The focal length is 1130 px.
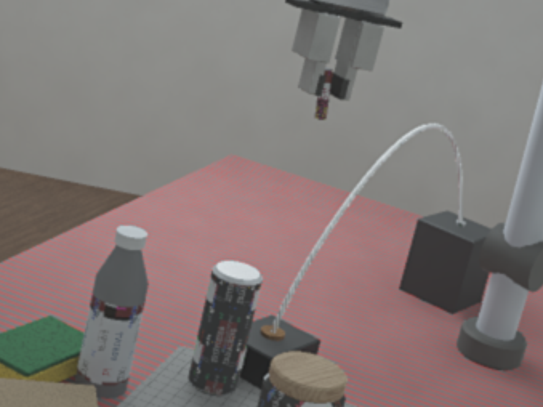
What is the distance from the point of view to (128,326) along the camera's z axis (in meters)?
1.118

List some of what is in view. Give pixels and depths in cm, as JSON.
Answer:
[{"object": "bottle", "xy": [114, 316], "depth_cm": 110.9}, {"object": "sponge", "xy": [31, 351], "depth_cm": 113.4}]

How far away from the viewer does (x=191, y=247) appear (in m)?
1.584

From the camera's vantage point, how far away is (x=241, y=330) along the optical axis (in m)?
1.168

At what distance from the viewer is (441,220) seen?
1585 millimetres

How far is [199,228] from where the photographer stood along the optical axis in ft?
5.462

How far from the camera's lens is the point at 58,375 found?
1.140 m

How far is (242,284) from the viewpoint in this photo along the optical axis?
1.148m

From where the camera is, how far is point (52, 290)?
4.422ft

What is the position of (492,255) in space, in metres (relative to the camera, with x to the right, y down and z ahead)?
(0.274, 0.064, 1.399)

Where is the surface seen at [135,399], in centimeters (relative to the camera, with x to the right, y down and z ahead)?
(-13.7, 19.7, 114.7)
